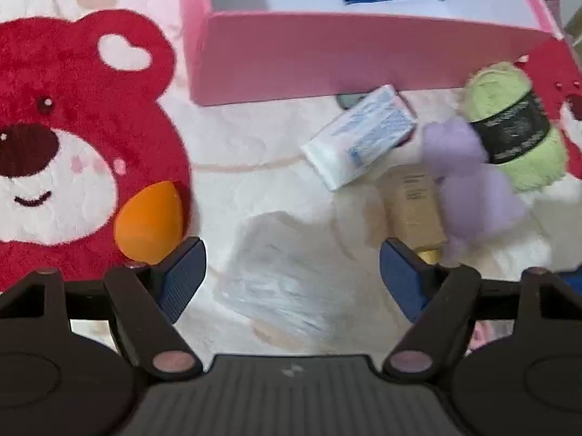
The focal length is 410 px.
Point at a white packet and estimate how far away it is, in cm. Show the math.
Pixel: (344, 150)
Edge pixels: (342, 113), (376, 159)
Size in the image = sqrt((376 - 342)^2 + (159 - 113)^2) = 57 px
Actual size ≈ 4.2 cm
Depth = focal length * actual size / size in the image = 410 * 4.2 / 57 = 30.2 cm
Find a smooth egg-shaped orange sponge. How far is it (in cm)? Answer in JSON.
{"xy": [149, 226], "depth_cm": 22.0}
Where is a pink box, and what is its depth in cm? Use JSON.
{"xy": [269, 25], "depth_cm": 20.5}
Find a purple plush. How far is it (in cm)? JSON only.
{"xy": [479, 203], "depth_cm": 28.7}
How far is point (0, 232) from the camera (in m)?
0.209
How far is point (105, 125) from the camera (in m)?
0.256
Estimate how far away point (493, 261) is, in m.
0.305
